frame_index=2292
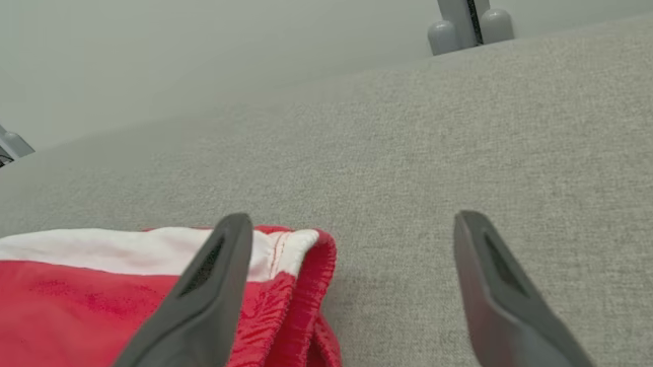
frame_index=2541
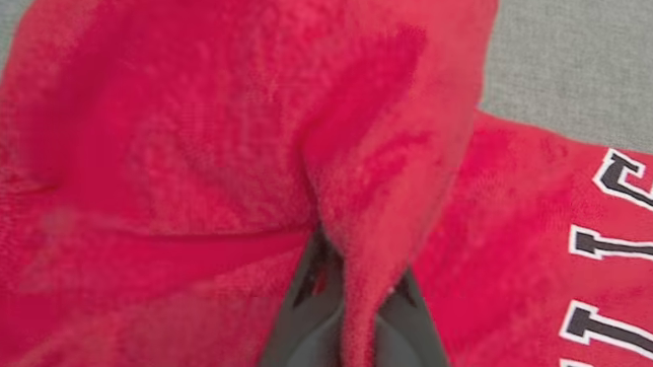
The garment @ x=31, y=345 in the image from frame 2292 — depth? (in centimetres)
23.1 cm
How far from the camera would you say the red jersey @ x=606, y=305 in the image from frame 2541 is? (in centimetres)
16.3 cm
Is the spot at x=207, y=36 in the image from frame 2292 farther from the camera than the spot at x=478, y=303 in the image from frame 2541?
yes
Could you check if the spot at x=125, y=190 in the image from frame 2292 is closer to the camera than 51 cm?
yes
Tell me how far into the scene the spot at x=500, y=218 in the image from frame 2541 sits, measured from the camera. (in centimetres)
17.2 cm
